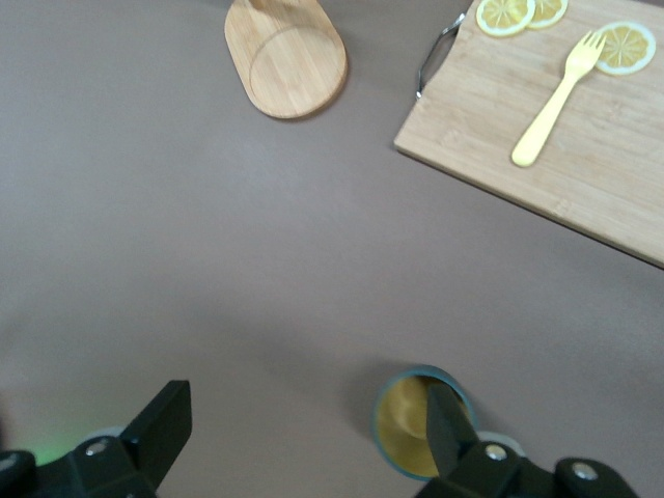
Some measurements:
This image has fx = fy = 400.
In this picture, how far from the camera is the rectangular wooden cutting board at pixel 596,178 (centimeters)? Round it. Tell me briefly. Its depth is about 39 centimeters.
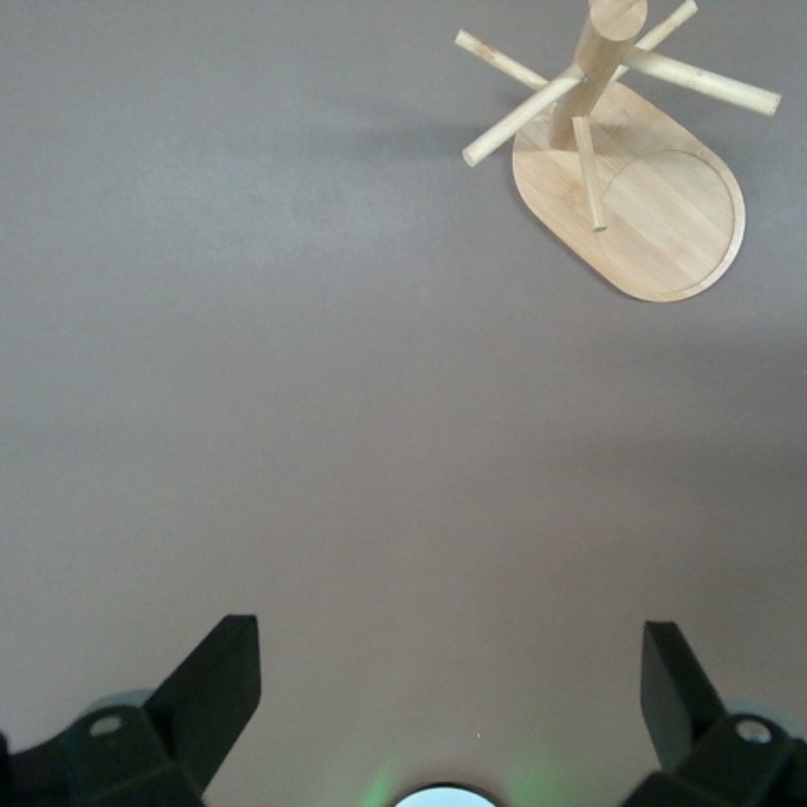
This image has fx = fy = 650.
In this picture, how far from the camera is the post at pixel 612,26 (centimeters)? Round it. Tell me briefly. Its depth is about 28 centimeters.
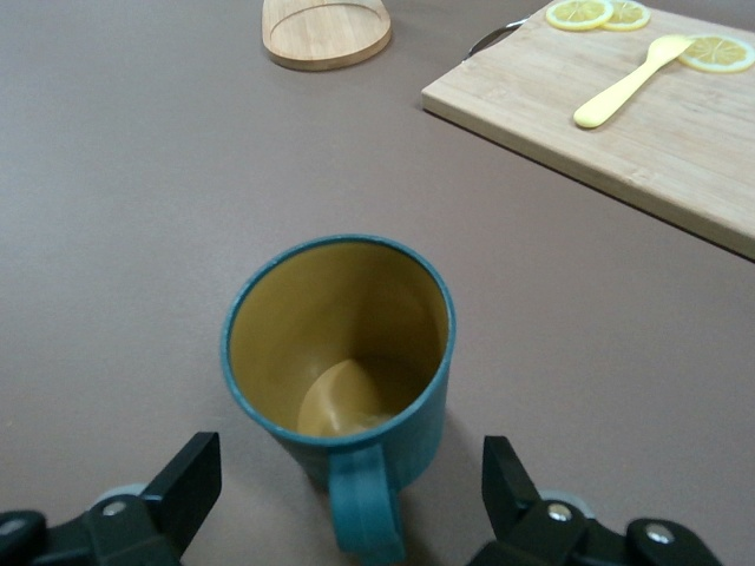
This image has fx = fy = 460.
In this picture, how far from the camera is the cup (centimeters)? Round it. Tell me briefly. Its depth is about 23 centimeters.
